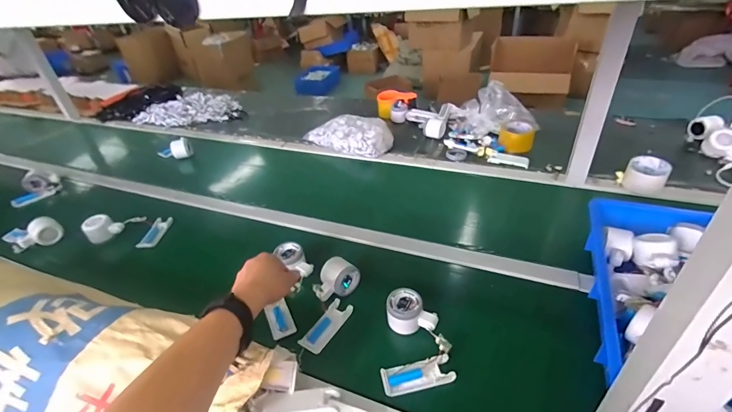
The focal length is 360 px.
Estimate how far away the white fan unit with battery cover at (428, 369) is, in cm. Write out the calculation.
Edges: (404, 287), (404, 394)
Physical span ≈ 16.7 cm
Span in the image = 394 − 287 = 107 px
Depth = focal length × physical span / span in the image = 360 × 16.7 / 107 = 56.2 cm
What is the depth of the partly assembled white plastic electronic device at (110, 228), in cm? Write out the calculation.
Edges: (81, 227), (167, 231)
Physical span ≈ 21.5 cm
Span in the image = √((167 − 81)² + (231 − 227)²) = 86 px
Depth = focal length × physical span / span in the image = 360 × 21.5 / 86 = 90.0 cm
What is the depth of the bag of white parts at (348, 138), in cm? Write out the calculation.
Edges: (304, 135), (393, 145)
Physical span ≈ 28.1 cm
Span in the image = √((393 − 304)² + (145 − 135)²) = 90 px
Depth = focal length × physical span / span in the image = 360 × 28.1 / 90 = 112.4 cm
